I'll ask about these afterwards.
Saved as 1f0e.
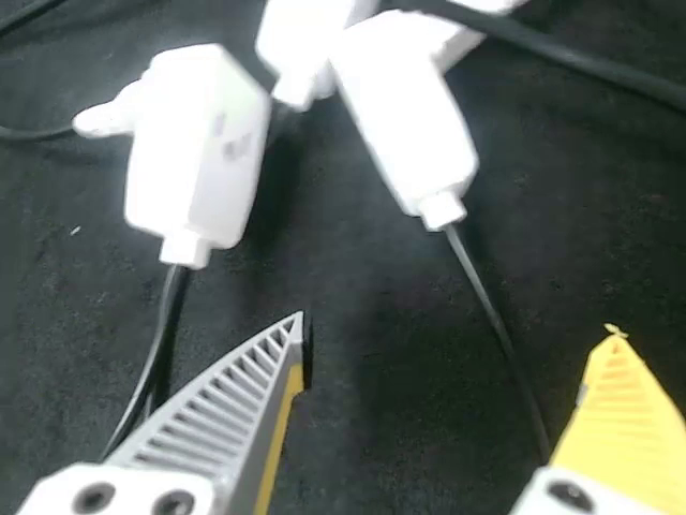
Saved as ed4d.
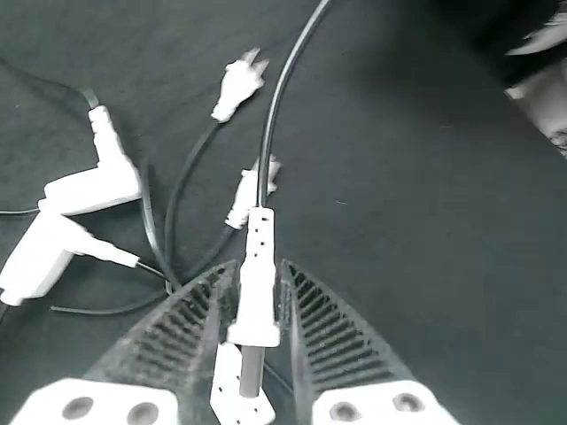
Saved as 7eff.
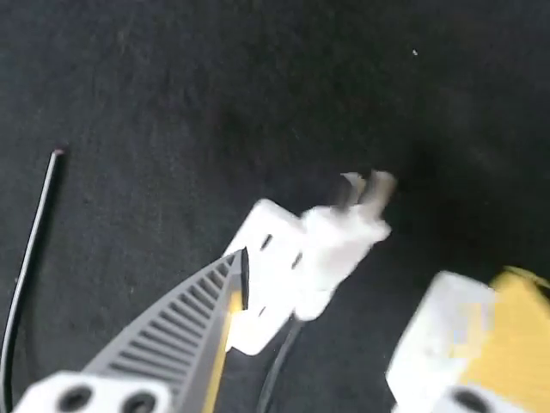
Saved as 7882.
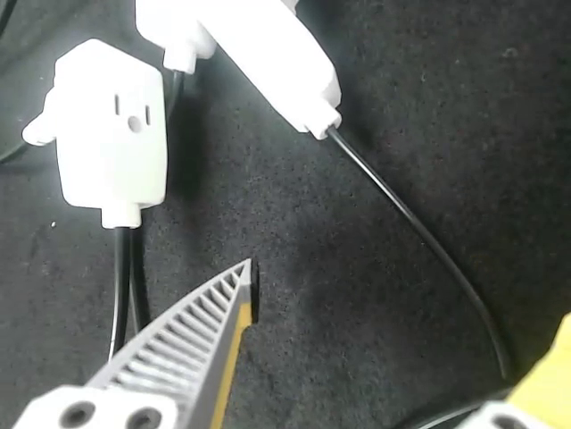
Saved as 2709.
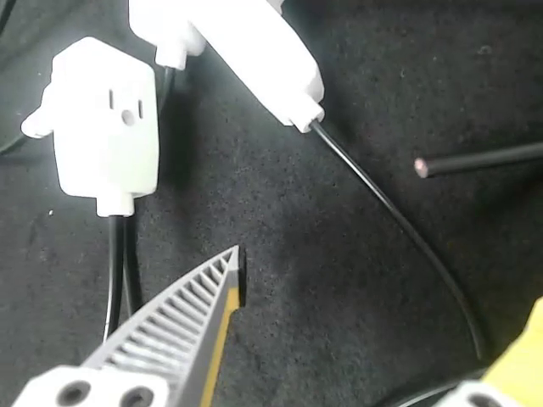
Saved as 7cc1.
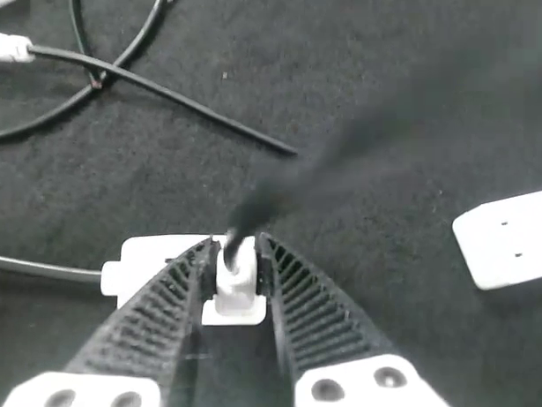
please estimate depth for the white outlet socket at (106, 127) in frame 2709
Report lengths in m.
About 0.123 m

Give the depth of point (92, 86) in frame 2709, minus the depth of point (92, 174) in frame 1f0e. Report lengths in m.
-0.046 m

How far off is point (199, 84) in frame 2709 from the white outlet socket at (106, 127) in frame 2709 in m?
About 0.043 m

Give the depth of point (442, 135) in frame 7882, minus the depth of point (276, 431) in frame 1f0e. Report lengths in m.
0.026 m

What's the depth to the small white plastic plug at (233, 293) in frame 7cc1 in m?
About 0.123 m

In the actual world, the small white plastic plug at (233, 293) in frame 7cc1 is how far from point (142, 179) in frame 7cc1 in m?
About 0.066 m

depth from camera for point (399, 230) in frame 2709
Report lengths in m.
About 0.127 m

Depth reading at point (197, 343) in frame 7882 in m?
About 0.092 m

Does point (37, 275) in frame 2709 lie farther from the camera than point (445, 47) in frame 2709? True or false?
True

